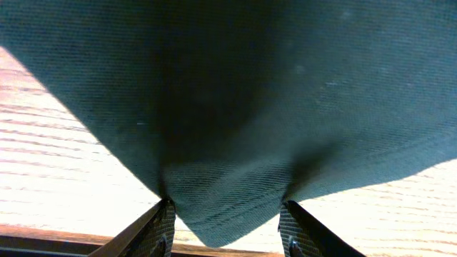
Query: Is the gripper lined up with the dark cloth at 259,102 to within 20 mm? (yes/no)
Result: No
